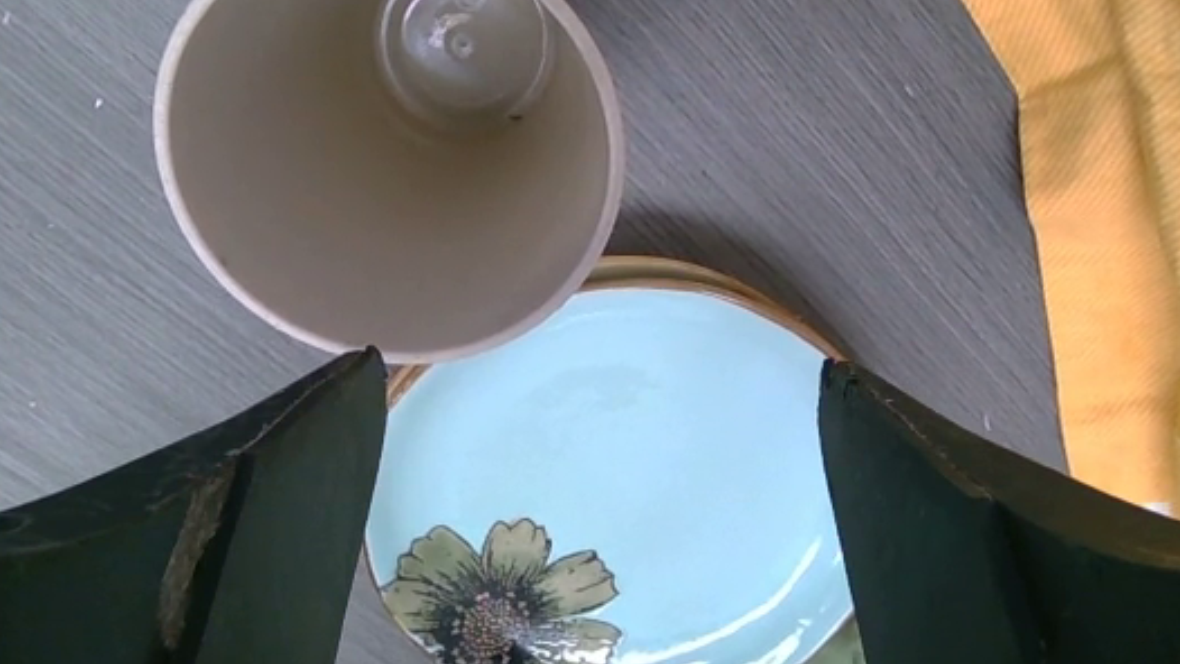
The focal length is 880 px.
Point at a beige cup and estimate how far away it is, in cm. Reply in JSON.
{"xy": [391, 211], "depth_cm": 22.6}
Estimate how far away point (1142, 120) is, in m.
0.256
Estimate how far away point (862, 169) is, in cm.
30.4
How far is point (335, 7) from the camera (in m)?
0.224
